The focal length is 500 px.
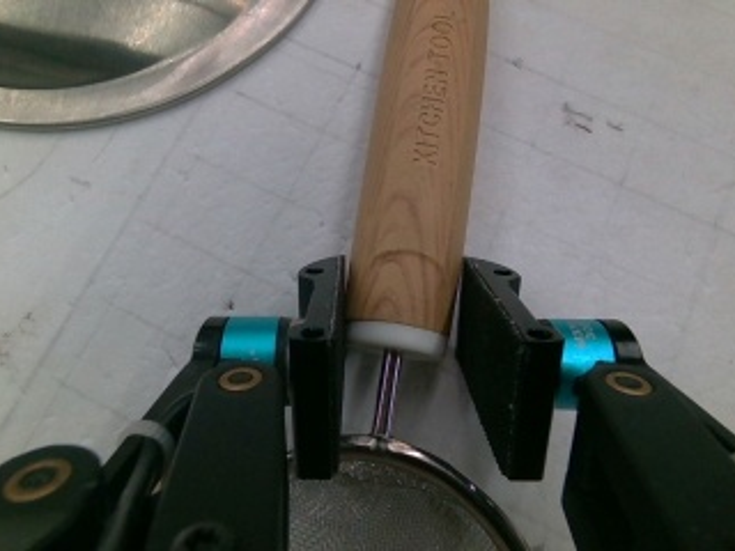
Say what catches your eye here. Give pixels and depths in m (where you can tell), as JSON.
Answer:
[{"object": "handle", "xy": [419, 173], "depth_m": 0.098}, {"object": "wire mesh", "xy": [387, 510]}]

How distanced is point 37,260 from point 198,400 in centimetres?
7.6

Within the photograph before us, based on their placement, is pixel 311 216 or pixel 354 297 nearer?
pixel 354 297

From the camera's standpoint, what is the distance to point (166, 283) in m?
0.110

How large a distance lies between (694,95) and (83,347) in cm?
15.9

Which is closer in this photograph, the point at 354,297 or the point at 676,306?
the point at 354,297

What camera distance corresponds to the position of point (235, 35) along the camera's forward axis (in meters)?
0.123

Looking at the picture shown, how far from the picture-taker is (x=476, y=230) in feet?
0.381

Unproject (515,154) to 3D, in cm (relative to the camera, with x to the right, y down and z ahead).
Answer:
(3.6, -2.9, 12.2)

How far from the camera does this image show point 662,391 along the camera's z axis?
0.065 meters

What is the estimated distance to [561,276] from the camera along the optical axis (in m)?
0.114

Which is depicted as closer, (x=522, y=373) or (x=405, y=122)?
(x=522, y=373)

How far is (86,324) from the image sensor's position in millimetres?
107

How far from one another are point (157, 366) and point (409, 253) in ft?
0.194

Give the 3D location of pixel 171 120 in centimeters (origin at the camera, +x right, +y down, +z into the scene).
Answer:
(-4.8, -3.8, 12.0)

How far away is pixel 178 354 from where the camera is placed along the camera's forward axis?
0.348 ft

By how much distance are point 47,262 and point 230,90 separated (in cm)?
5.9

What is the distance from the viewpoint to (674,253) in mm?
117
